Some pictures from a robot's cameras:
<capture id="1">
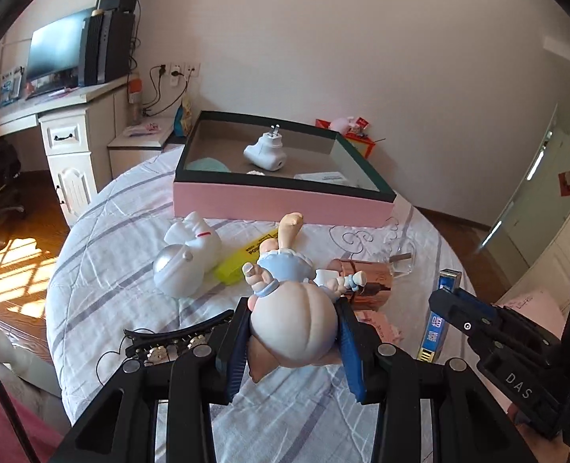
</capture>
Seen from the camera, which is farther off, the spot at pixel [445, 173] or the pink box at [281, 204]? spot at pixel [445, 173]
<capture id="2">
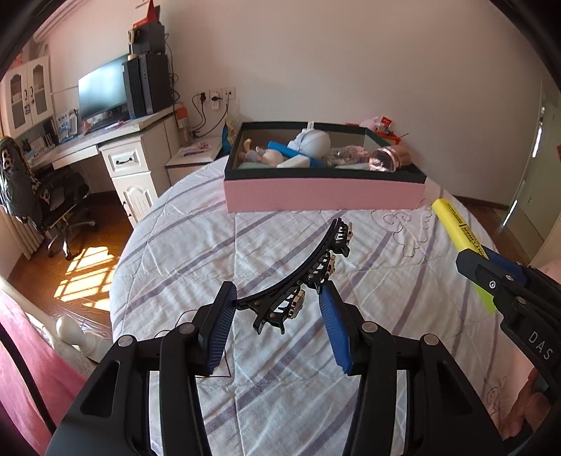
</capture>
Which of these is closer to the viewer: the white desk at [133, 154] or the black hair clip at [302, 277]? black hair clip
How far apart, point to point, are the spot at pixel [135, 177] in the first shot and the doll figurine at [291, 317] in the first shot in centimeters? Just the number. 31.2
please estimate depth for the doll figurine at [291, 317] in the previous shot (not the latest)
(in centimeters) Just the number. 8.7
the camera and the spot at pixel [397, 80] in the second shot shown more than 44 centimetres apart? Yes.
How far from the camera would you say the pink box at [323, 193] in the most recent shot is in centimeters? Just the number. 26.1
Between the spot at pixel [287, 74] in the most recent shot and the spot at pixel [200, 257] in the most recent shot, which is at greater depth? spot at pixel [287, 74] in the most recent shot
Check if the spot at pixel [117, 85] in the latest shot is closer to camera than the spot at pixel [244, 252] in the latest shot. No.
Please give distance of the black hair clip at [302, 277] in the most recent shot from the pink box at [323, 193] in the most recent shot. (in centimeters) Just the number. 16.3
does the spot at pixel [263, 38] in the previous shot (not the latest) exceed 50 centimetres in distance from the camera Yes.
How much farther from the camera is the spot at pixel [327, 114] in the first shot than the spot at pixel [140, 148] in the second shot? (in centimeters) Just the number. 53.6
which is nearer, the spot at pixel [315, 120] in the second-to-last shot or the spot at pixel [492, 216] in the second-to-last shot spot at pixel [315, 120] in the second-to-last shot
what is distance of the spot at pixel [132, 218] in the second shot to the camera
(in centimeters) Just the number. 112.2
